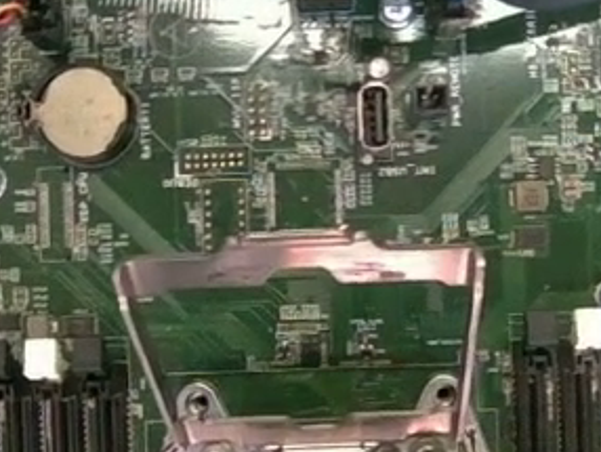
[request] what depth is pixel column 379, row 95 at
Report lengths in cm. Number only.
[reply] 18.0
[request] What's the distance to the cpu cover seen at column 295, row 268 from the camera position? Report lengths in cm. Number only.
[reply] 19.0
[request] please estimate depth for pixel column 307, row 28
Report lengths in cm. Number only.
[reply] 19.6
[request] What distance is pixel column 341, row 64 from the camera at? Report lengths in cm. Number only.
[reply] 19.4
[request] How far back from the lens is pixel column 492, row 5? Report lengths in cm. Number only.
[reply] 19.3
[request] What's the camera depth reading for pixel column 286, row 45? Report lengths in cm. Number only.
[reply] 19.5
